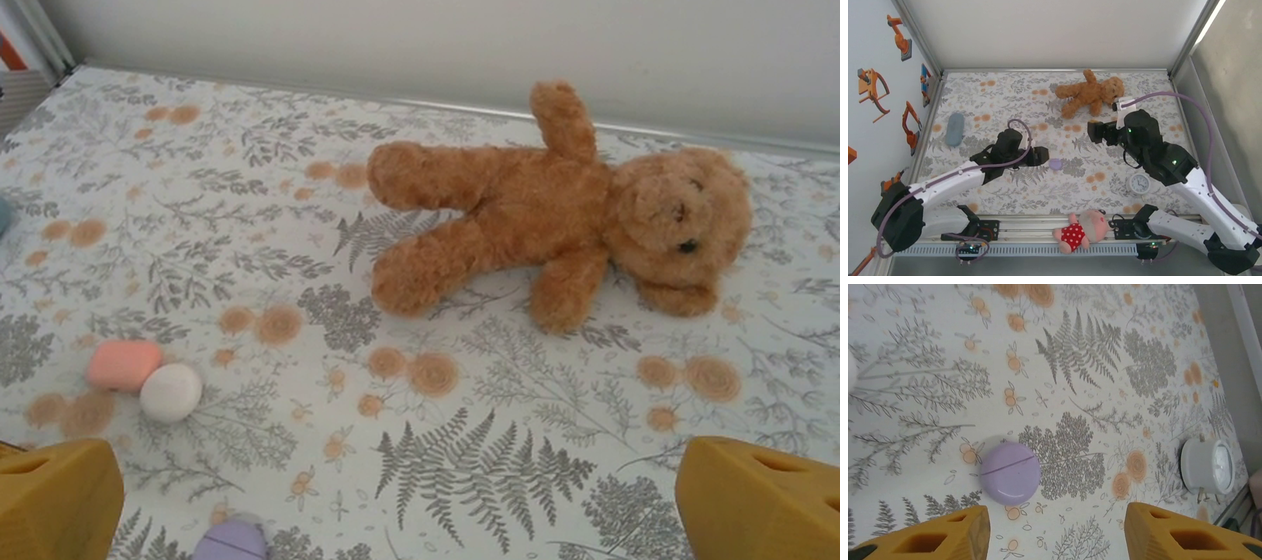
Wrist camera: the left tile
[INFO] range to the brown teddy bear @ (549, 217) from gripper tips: 39.0 centimetres.
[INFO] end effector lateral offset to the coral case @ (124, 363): 23.0 centimetres left.
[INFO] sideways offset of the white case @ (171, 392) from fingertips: 18.2 centimetres left.
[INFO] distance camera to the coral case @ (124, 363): 46.6 centimetres.
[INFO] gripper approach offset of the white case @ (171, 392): 28.7 centimetres.
